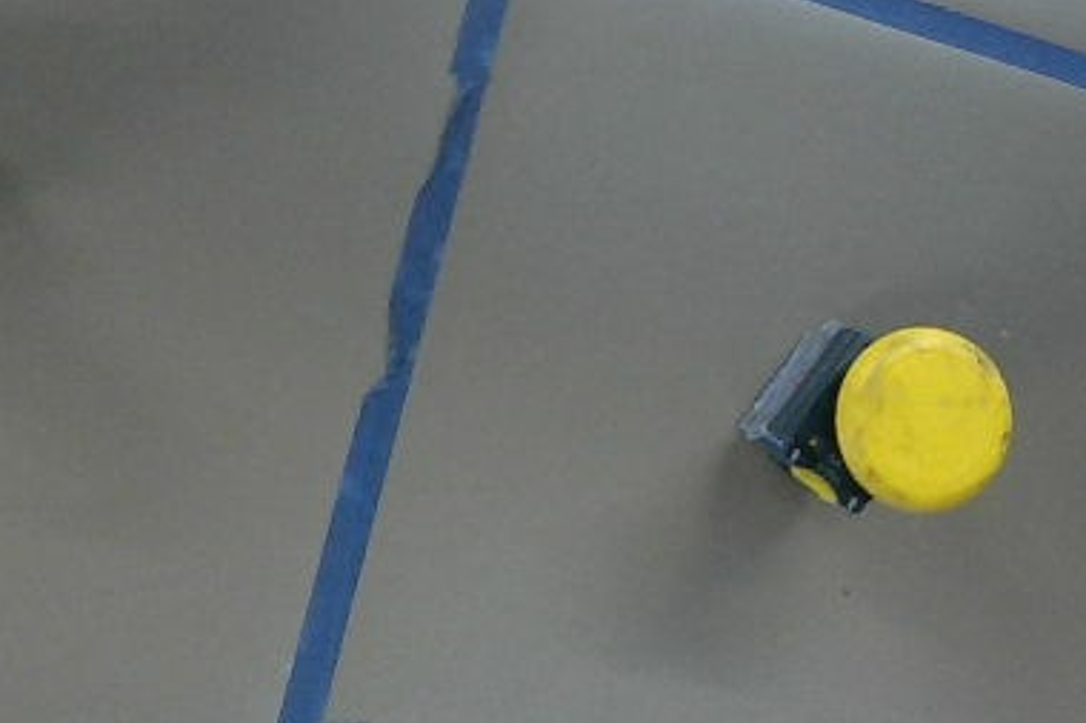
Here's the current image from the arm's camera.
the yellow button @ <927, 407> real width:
3.7 centimetres
